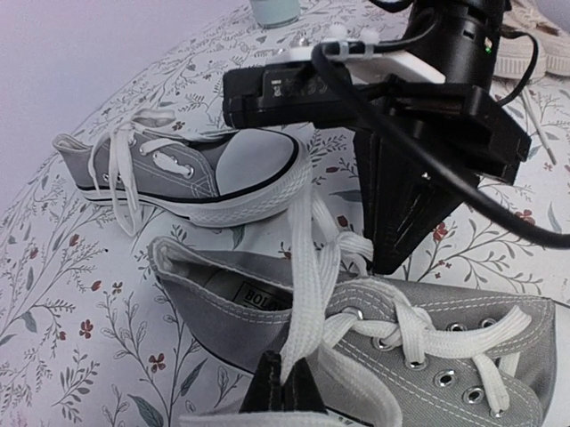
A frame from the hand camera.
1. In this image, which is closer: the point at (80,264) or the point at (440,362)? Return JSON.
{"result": "point at (440,362)"}
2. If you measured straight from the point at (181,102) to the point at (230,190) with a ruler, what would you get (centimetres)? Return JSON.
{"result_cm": 22.8}
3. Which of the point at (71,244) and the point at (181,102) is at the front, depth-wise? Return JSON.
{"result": "point at (71,244)"}
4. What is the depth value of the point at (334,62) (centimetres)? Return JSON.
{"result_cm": 10.0}
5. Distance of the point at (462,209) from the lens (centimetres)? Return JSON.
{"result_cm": 19.1}
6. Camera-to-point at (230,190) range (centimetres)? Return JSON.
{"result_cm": 19.6}
